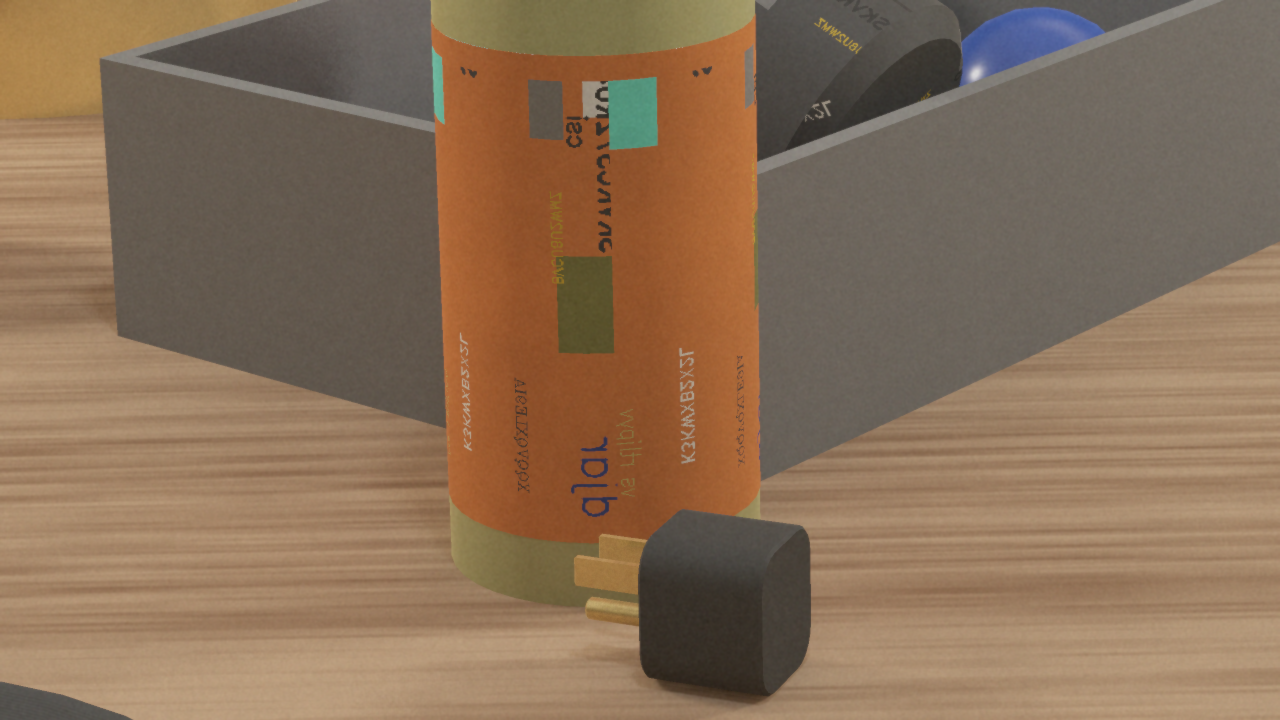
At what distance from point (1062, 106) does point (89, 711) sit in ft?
1.14

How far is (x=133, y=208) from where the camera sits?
1.04 m

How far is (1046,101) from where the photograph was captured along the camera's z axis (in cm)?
100.9

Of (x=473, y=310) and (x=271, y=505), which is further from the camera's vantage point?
(x=271, y=505)

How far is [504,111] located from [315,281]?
167 millimetres

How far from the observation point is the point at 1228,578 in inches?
34.87

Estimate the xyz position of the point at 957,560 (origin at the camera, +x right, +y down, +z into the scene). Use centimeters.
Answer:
(7.1, 4.5, 89.9)

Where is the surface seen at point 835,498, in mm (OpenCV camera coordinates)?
(45, 32, 936)

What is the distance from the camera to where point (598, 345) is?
858 mm

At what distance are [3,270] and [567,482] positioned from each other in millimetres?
295

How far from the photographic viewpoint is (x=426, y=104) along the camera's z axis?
112.2 centimetres

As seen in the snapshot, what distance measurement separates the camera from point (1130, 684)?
0.83 metres

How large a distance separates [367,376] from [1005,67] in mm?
216

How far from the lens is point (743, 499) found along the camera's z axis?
88.9 centimetres

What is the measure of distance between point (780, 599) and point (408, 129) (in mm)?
193

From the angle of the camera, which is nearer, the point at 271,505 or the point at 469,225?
the point at 469,225

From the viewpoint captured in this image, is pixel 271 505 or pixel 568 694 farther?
pixel 271 505

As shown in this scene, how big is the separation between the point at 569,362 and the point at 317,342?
0.16 m

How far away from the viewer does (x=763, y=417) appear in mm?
943

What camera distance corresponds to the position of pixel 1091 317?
104.6 centimetres

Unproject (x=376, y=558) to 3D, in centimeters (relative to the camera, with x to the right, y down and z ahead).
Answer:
(-5.9, 4.5, 90.7)
